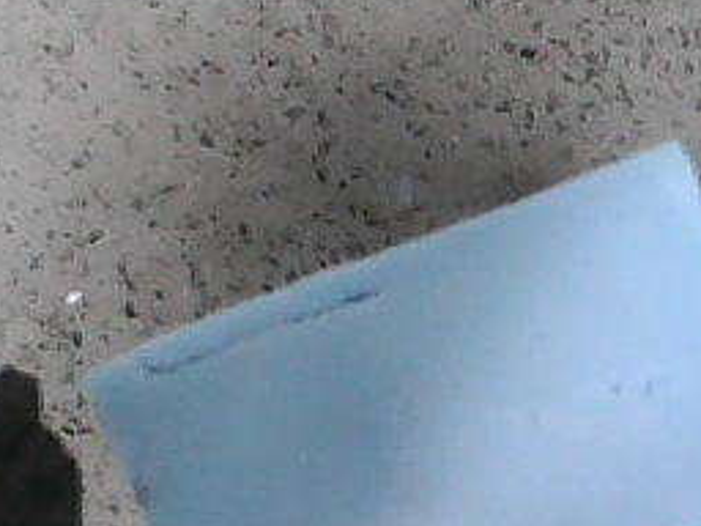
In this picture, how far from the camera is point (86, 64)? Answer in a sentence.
The z-distance from the camera to point (86, 64) is 0.255 metres.
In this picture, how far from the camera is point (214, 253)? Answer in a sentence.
The z-distance from the camera to point (214, 253) is 0.249 metres.
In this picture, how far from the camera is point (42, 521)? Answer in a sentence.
The z-distance from the camera to point (42, 521) is 0.101 metres.
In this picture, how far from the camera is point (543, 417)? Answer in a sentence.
The z-distance from the camera to point (543, 417) is 0.121 metres.
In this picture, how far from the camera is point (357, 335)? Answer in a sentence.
The z-distance from the camera to point (357, 335) is 0.124 metres.
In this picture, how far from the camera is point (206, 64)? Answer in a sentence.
The z-distance from the camera to point (206, 64) is 0.252 metres.
